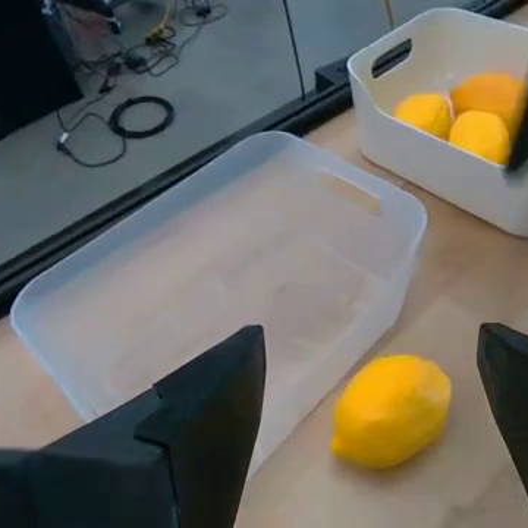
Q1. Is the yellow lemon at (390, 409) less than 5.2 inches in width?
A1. Yes.

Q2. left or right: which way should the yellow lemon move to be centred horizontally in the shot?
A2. left

